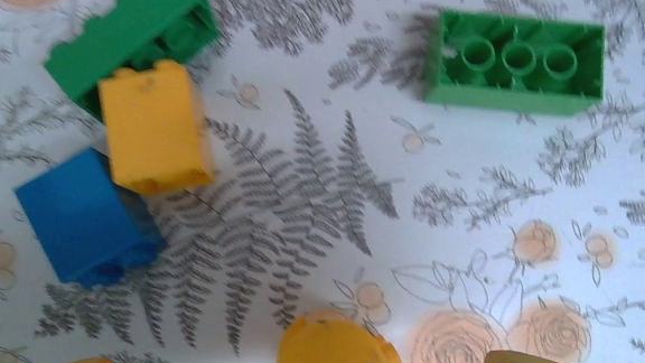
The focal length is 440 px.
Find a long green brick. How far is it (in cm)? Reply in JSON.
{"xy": [513, 59], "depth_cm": 17.4}
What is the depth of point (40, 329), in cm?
17.8
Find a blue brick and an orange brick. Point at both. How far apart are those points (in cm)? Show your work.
Blue brick: at (86, 217), depth ≈ 15.2 cm
Orange brick: at (155, 128), depth ≈ 15.5 cm
Offset in the image plane ≈ 3.9 cm
Depth offset = 15.5 − 15.2 = 0.3 cm
Distance = √(offset in the image plane² + depth offset²) = √(3.9² + 0.3²) = 3.9 cm
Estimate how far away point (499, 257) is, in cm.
18.1
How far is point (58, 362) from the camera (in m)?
0.177
